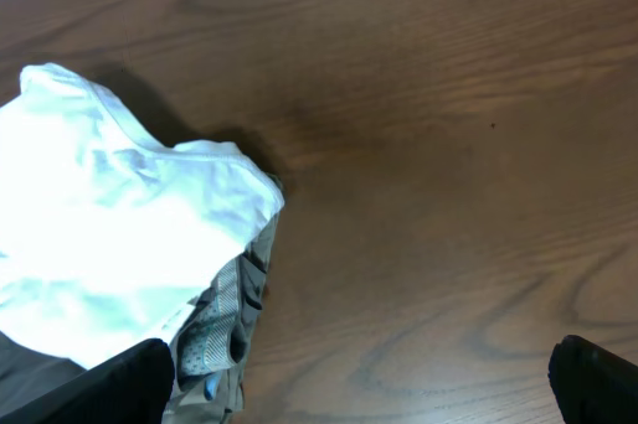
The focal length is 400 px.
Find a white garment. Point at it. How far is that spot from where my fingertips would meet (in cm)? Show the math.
Where the fingertips would meet: at (359, 358), depth ≈ 9.5 cm
White garment: at (109, 217), depth ≈ 31.1 cm
Ahead = object depth − fingertip depth = 31.1 − 9.5 = 21.6 cm
Right of the fingertips ≈ -19.7 cm
Down from the fingertips ≈ -3.2 cm
Straight-line distance = √(ahead² + right² + down²) = √(21.6² + (-19.7)² + (-3.2)²) = 29.4 cm
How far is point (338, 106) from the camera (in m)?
0.44
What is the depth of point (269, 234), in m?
0.41
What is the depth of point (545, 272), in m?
0.40
